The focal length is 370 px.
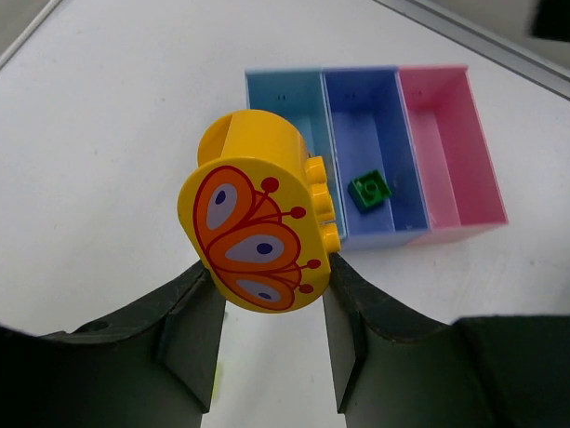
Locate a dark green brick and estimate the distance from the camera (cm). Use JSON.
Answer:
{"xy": [370, 190], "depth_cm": 38.0}

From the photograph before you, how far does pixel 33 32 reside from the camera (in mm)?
428

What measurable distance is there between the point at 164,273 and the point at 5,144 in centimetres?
22.1

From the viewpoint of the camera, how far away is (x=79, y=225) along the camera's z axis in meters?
0.363

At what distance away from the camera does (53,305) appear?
1.115ft

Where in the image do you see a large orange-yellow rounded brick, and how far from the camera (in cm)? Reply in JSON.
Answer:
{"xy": [257, 232], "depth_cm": 10.5}

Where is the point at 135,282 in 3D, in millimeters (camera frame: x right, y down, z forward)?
(-145, 66, 351)

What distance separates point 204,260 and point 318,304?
26.2cm

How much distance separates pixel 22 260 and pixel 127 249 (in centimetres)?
9.9

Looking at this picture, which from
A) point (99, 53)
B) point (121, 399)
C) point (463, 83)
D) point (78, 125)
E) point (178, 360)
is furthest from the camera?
point (99, 53)

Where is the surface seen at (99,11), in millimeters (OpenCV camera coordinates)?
(-222, -243, 436)

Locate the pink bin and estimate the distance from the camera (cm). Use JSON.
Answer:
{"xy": [447, 158], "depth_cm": 40.5}

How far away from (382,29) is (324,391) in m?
0.425

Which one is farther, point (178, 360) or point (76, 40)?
point (76, 40)

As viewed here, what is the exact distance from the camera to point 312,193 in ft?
0.334

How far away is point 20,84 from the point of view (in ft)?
1.320

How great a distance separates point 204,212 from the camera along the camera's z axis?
0.102m

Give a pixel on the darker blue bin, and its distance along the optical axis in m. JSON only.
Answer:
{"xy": [359, 129], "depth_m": 0.411}

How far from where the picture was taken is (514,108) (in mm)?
439

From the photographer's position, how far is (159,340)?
0.245ft

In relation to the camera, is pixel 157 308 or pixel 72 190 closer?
pixel 157 308
